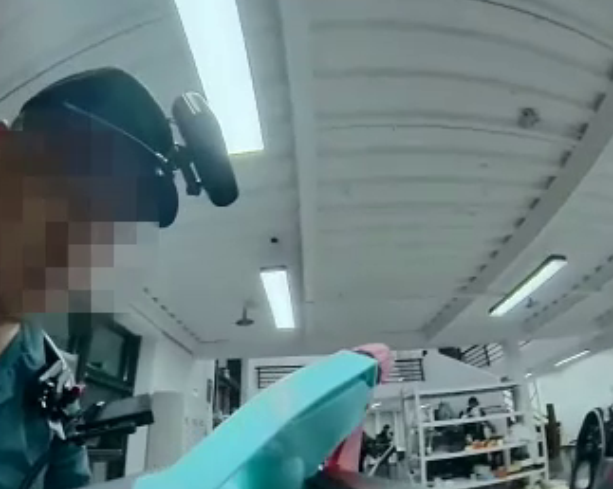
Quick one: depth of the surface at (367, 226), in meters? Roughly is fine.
2.41 meters

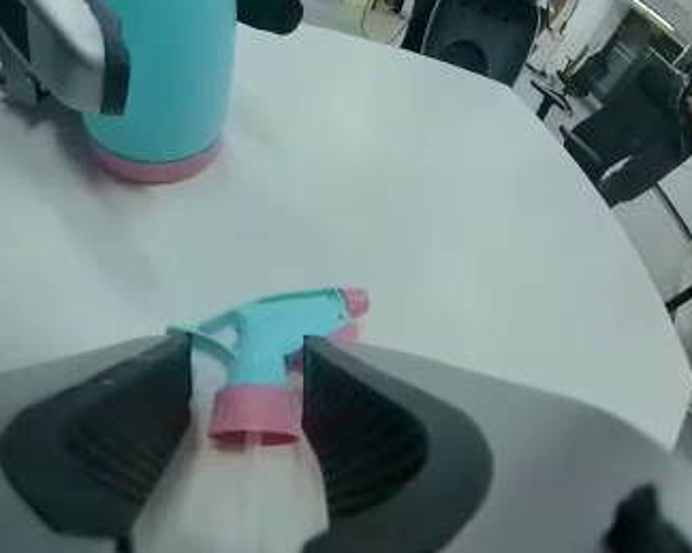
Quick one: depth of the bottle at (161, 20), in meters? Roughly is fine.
0.09 meters

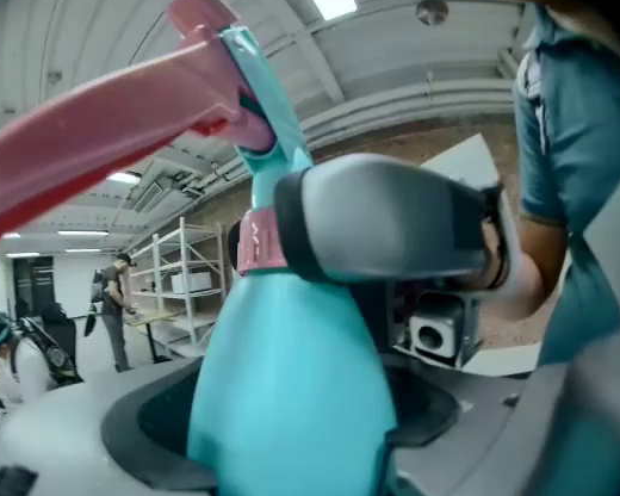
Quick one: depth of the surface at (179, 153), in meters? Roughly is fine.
1.84 meters

